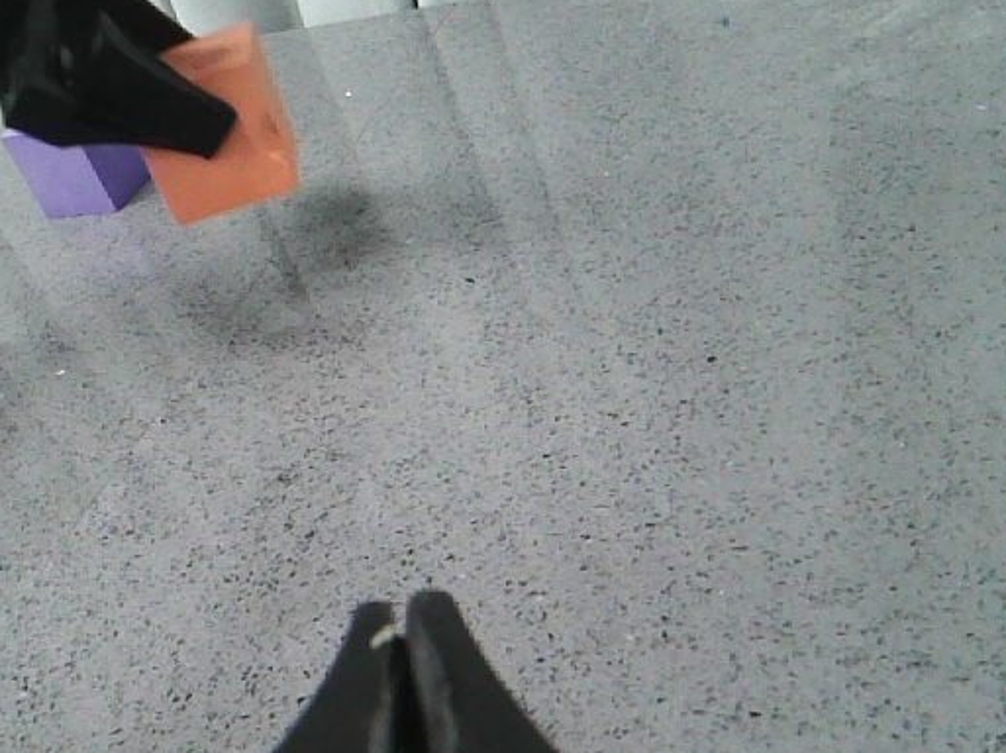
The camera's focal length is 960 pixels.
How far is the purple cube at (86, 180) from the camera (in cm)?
60.8
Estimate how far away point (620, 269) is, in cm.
41.6
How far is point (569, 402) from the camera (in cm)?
36.2
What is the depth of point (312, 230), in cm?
52.1
